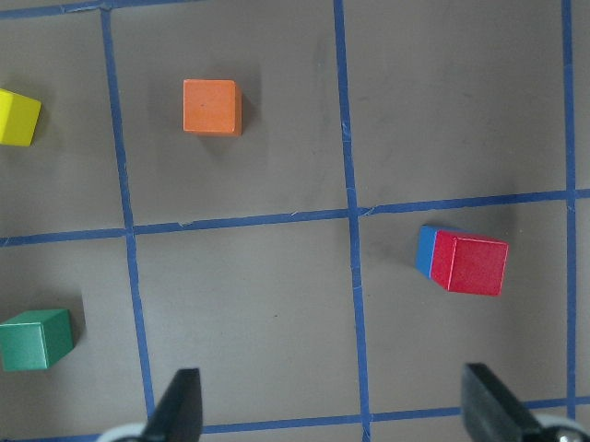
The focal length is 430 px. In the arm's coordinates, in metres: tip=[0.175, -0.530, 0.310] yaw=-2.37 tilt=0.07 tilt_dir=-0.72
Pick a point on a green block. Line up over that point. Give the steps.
Green block: pixel (35, 338)
Going straight down, the gripper lands at: (310, 261)
Error right in the image ≈ -0.280 m
Error up in the image ≈ -0.067 m
Image right, in the arm's axes = (cos(yaw), sin(yaw)) = (cos(-2.37), sin(-2.37)) = (-0.717, -0.697)
Image up, in the arm's axes = (-sin(yaw), cos(yaw)) = (0.697, -0.717)
Move = error right × image right + error up × image up = -0.280 × (-0.717, -0.697) + (-0.067) × (0.697, -0.717) = (0.154, 0.243) m
Target = tip + move = (0.175, -0.530) + (0.154, 0.243) = (0.329, -0.287) m
Length of the move = √(0.154² + 0.243²) = 0.288 m
Lined up before moving (within 0.02 m)? 0.288 ≥ 0.02, so no
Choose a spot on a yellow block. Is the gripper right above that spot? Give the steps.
Yellow block: pixel (19, 110)
Going straight down, the gripper lands at: (310, 261)
Error right in the image ≈ -0.287 m
Error up in the image ≈ 0.162 m
Image right, in the arm's axes = (cos(yaw), sin(yaw)) = (cos(-2.37), sin(-2.37)) = (-0.717, -0.697)
Image up, in the arm's axes = (-sin(yaw), cos(yaw)) = (0.697, -0.717)
Move = error right × image right + error up × image up = -0.287 × (-0.717, -0.697) + 0.162 × (0.697, -0.717) = (0.319, 0.084) m
Target = tip + move = (0.175, -0.530) + (0.319, 0.084) = (0.494, -0.446) m
Length of the move = √(0.319² + 0.084²) = 0.330 m
Lined up (within 0.02 m)? 0.330 ≥ 0.02, so no
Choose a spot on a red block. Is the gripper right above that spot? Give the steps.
Red block: pixel (470, 261)
Going straight down, the gripper lands at: (310, 261)
Error right in the image ≈ 0.138 m
Error up in the image ≈ 0.010 m
Image right, in the arm's axes = (cos(yaw), sin(yaw)) = (cos(-2.37), sin(-2.37)) = (-0.717, -0.697)
Image up, in the arm's axes = (-sin(yaw), cos(yaw)) = (0.697, -0.717)
Move = error right × image right + error up × image up = 0.138 × (-0.717, -0.697) + 0.010 × (0.697, -0.717) = (-0.092, -0.103) m
Target = tip + move = (0.175, -0.530) + (-0.092, -0.103) = (0.083, -0.633) m
Length of the move = √((-0.092)² + (-0.103)²) = 0.138 m
Lined up (within 0.02 m)? 0.138 ≥ 0.02, so no
